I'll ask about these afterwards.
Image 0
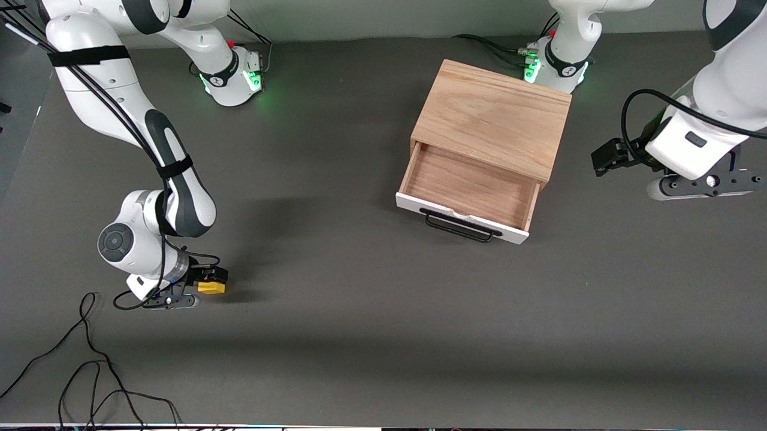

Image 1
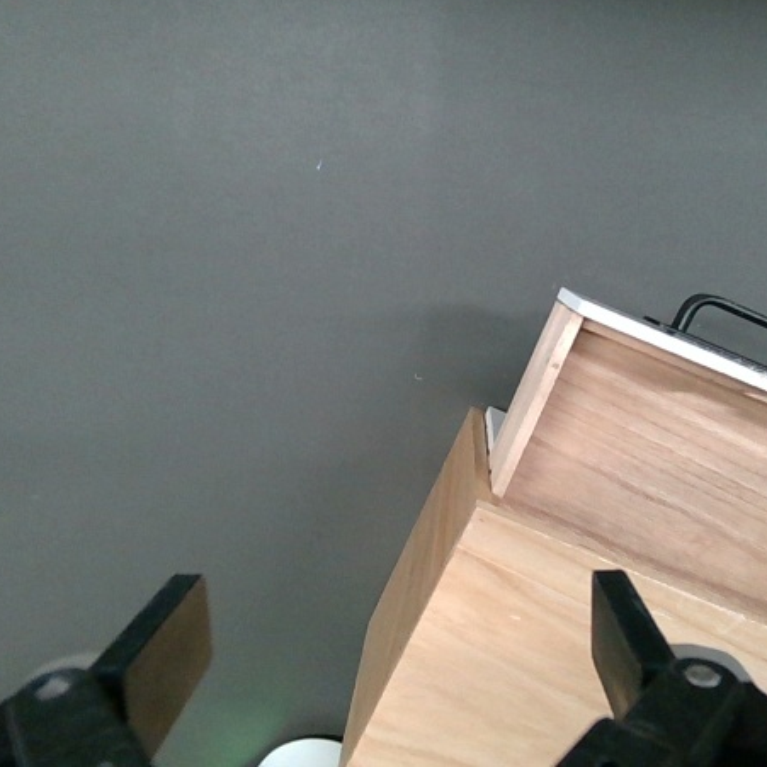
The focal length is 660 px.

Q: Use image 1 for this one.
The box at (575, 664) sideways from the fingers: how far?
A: right 97 mm
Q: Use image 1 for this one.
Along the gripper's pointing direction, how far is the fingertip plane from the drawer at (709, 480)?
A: 319 mm
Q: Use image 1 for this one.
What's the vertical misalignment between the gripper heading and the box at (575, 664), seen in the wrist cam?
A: down 158 mm
